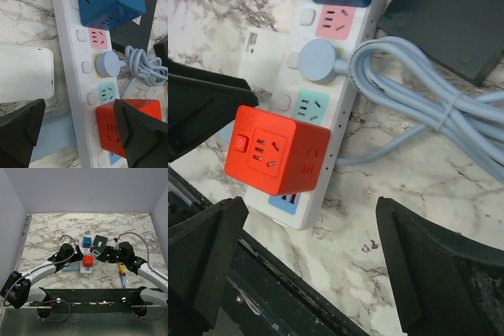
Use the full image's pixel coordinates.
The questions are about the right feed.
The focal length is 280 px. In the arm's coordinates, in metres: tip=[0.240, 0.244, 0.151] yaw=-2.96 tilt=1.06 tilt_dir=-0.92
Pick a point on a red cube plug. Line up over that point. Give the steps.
Red cube plug: pixel (276, 157)
Where the gripper would land: (405, 191)
Gap right in the picture ≈ -0.051 m
Gap up in the picture ≈ 0.031 m
Picture right, in the arm's axes = (cos(yaw), sin(yaw)) = (cos(-2.96), sin(-2.96)) = (-0.984, -0.181)
Picture up, in the arm's axes = (-sin(yaw), cos(yaw)) = (0.181, -0.984)
Move = gap right × picture right + gap up × picture up = -0.051 × (-0.984, -0.181) + 0.031 × (0.181, -0.984) = (0.056, -0.021) m
Target = tip + move = (0.240, 0.244) + (0.056, -0.021) = (0.296, 0.223) m
Distance to move = √(0.056² + (-0.021)²) = 0.060 m
Lined up before moving (within 0.02 m)? 0.060 ≥ 0.02, so no
